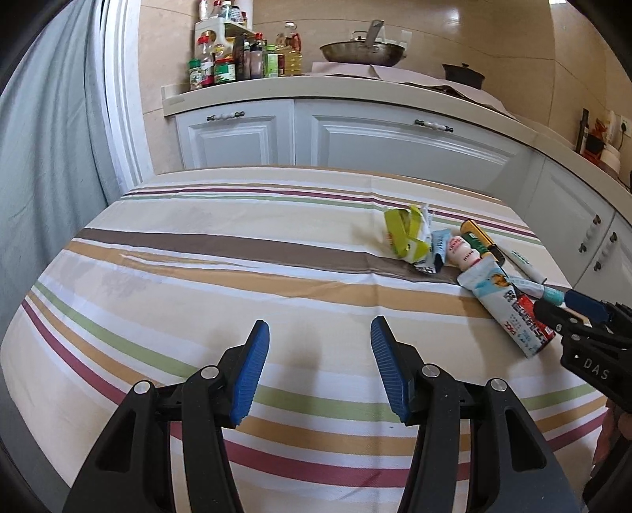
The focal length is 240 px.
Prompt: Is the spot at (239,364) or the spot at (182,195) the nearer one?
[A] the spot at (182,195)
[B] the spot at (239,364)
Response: B

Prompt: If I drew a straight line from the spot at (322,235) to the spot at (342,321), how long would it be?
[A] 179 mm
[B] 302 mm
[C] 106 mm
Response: C

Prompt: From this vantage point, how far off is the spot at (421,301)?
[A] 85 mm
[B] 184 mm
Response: B

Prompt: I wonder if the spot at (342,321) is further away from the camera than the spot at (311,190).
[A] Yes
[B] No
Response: B

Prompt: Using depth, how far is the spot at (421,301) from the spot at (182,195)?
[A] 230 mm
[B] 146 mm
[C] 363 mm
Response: C

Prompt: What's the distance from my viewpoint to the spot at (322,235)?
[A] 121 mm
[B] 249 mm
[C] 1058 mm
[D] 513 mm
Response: B

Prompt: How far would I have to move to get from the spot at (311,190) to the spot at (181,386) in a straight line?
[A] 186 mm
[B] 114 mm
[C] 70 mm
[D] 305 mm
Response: D

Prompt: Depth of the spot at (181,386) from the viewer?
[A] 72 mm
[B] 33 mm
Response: A

